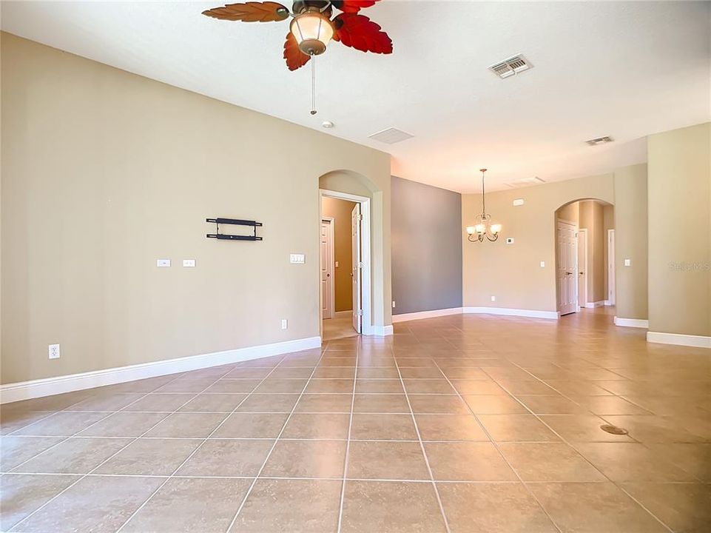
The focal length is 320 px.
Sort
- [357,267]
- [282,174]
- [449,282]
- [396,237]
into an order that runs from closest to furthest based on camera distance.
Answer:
[282,174]
[357,267]
[396,237]
[449,282]

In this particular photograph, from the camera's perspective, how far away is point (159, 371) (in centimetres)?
330

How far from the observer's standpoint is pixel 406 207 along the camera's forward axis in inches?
272

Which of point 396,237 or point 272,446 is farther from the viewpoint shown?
point 396,237

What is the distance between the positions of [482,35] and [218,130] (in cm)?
287

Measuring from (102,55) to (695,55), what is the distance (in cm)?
538

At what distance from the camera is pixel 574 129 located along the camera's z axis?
442 cm

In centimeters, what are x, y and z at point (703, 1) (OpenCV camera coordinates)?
(250, -190, 229)

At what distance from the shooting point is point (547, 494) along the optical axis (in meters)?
1.50

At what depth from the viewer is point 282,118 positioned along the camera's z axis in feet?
13.6

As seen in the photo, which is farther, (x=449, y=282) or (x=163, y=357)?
(x=449, y=282)

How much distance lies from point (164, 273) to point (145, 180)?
37.8 inches

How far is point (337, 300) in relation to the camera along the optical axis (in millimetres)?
7609

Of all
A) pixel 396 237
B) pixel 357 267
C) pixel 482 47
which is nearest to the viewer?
pixel 482 47

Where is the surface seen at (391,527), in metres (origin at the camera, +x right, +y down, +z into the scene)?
(0.15, 1.08, 1.32)

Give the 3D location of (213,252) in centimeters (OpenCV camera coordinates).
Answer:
(-163, -16, 365)

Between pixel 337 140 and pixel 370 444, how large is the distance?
4094 mm

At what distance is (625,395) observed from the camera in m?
2.70

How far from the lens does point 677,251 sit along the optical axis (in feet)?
14.7

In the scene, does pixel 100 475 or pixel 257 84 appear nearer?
pixel 100 475

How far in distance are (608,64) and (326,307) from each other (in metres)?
6.02

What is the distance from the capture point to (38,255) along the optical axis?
8.93 feet

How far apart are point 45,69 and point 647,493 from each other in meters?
5.13
